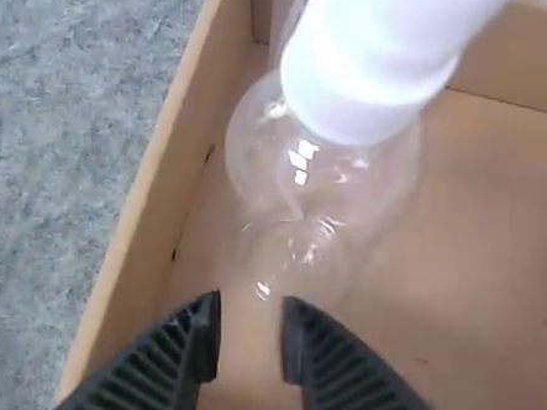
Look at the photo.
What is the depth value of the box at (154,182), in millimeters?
151 millimeters
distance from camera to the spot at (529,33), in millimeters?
197 millimeters
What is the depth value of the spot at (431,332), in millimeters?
190 millimeters
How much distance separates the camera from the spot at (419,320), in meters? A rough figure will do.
0.19 meters
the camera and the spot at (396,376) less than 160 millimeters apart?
yes
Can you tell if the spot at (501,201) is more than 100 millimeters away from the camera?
yes
